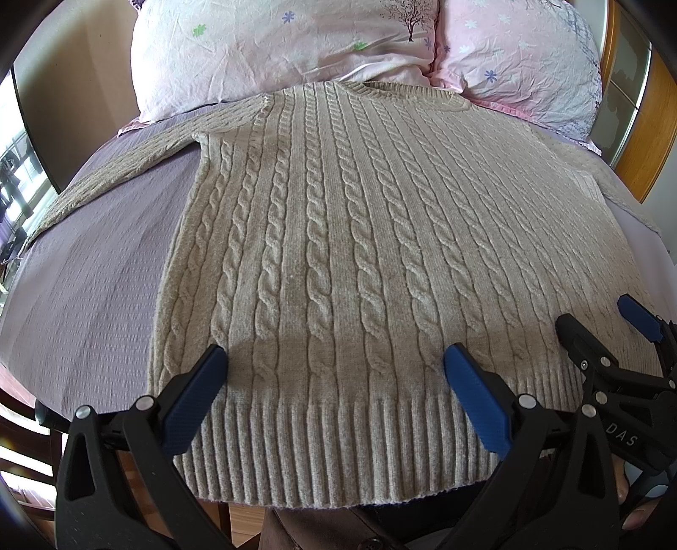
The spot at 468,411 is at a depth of 3.2 inches.
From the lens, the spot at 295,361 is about 4.4 inches away.
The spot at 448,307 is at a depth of 4.8 inches.
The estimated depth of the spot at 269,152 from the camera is 7.5 inches.
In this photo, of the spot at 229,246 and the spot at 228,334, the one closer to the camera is the spot at 228,334.
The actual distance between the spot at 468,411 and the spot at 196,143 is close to 12.5 inches.
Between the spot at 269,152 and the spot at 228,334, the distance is 5.8 inches.
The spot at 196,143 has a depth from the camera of 9.0 inches.
